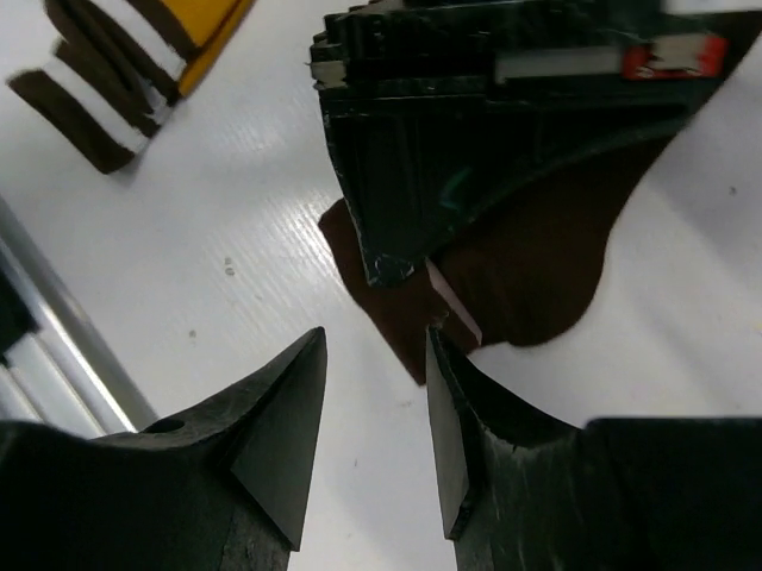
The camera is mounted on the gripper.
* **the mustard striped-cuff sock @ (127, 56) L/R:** Left
